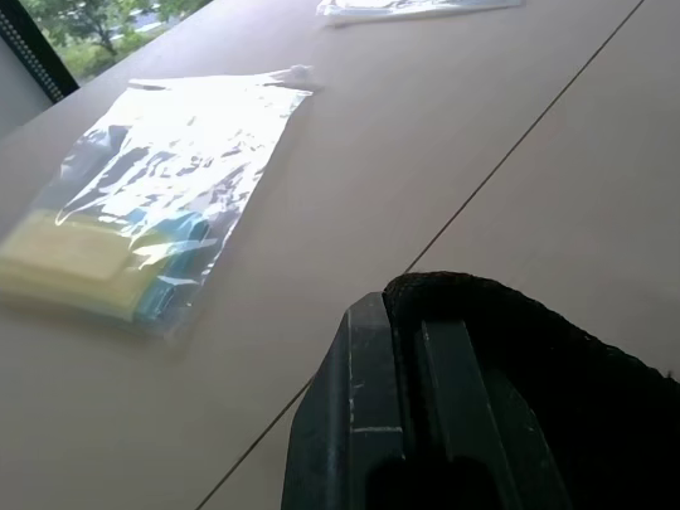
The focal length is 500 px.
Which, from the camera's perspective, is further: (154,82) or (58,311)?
(154,82)

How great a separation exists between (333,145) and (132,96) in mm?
219

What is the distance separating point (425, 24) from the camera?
0.428 meters

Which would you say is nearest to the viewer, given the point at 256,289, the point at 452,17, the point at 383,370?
the point at 383,370

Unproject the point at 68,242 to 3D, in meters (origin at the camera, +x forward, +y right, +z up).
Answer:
(0.323, -0.177, 0.008)

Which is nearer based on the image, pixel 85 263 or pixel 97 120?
pixel 85 263

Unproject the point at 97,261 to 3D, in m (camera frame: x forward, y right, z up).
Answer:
(0.306, -0.150, -0.004)

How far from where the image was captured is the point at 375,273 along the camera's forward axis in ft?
0.879

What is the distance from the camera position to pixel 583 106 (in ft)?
1.034

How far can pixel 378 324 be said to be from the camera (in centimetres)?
7.4

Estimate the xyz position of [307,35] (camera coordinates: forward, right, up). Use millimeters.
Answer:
(453, -29, 199)

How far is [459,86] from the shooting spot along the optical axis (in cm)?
36.0

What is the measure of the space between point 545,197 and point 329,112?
17.3cm

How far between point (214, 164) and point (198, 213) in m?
0.048

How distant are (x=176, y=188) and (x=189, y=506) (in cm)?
21.3

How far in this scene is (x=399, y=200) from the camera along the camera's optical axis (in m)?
0.299

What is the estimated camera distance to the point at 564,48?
359 mm

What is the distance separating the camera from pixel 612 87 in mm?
321

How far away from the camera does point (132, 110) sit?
431 mm

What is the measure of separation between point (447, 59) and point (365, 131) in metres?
0.098

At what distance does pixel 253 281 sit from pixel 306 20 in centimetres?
30.2

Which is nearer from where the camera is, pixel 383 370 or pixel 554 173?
pixel 383 370

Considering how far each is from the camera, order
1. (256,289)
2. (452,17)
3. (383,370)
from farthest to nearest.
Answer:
(452,17)
(256,289)
(383,370)
